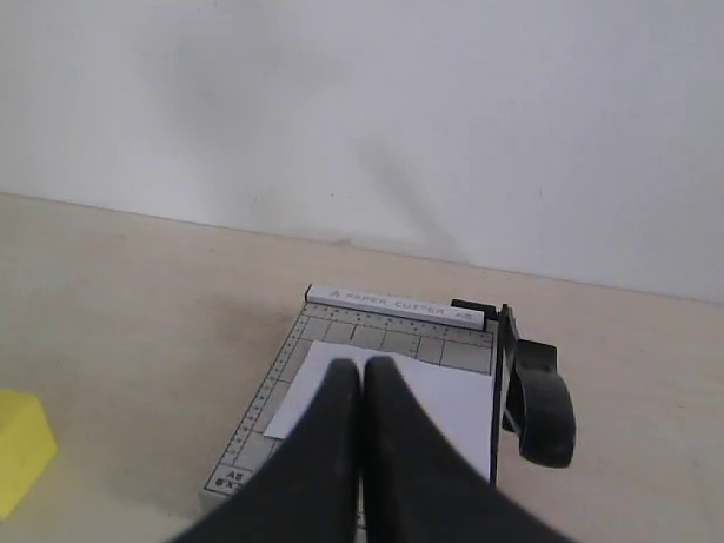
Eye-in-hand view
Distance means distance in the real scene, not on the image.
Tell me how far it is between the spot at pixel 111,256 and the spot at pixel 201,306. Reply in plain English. As the crow flies, the spot at pixel 111,256 to the spot at pixel 201,306 is 16.3 cm.
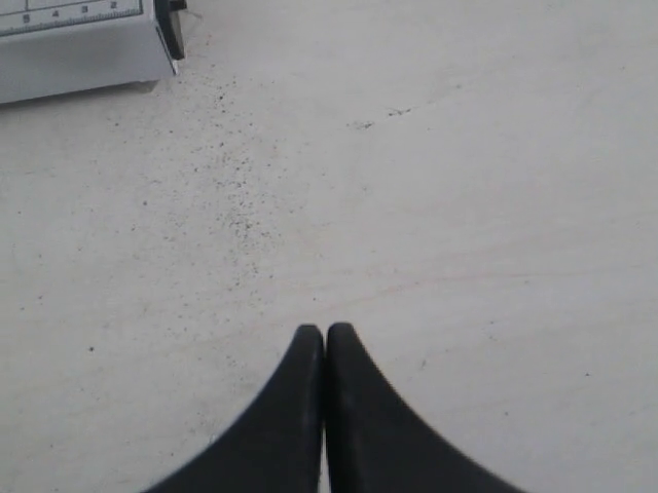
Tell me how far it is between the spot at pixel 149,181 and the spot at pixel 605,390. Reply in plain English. As the crow flies, the spot at pixel 149,181 to the spot at pixel 605,390 is 17.9 cm.
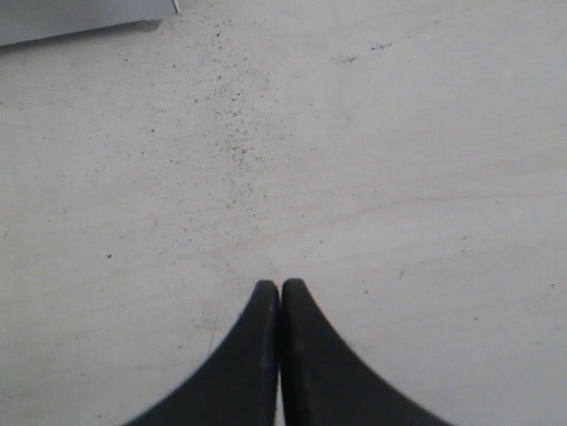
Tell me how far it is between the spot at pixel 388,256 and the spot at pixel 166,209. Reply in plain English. As the crow flies, the spot at pixel 388,256 to the spot at pixel 166,209 is 9.0 cm.
